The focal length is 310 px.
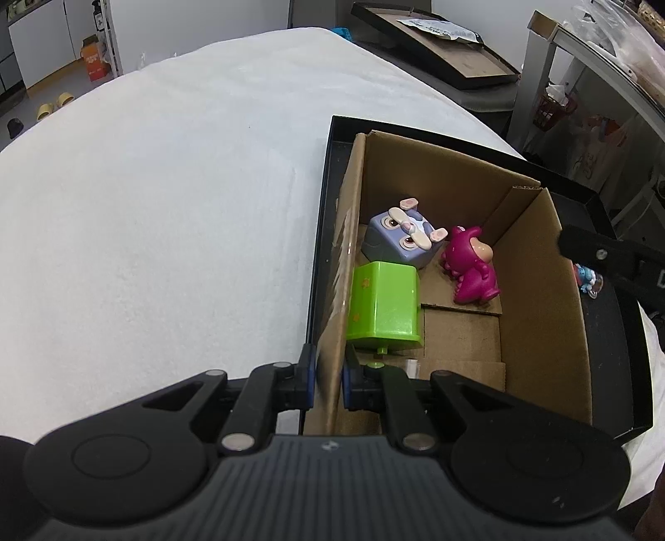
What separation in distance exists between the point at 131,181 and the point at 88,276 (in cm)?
11.5

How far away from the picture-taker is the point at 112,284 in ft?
0.697

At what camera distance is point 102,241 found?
230 millimetres

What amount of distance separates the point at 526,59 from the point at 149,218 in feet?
1.898

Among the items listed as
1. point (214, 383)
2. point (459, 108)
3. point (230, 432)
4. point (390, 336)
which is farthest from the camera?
point (459, 108)

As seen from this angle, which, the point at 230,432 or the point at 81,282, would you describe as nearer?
the point at 230,432

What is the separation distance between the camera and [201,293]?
0.220 meters

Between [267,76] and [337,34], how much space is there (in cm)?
26.7

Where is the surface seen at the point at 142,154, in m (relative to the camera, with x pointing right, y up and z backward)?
(-0.213, 0.141, -0.289)

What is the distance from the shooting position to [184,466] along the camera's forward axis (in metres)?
0.048

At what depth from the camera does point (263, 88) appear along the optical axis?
14.73 inches

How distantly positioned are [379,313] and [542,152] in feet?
2.978

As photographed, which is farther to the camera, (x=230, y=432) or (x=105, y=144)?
(x=105, y=144)

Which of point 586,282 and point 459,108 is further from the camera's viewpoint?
point 459,108

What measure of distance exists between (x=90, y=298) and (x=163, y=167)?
0.516ft

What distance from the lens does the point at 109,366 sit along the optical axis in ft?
0.594

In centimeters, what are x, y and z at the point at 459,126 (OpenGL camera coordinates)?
(19.0, 21.8, -38.1)

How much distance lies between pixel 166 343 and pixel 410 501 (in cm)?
20.4

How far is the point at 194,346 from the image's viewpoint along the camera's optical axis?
20.0cm

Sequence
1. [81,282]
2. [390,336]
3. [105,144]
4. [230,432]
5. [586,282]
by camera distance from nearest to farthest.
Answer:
[230,432] → [390,336] → [81,282] → [586,282] → [105,144]

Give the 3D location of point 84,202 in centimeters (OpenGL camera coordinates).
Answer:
(-26.2, 8.0, -24.9)

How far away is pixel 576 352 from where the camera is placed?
13.9 centimetres

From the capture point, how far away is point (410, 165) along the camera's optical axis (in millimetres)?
203
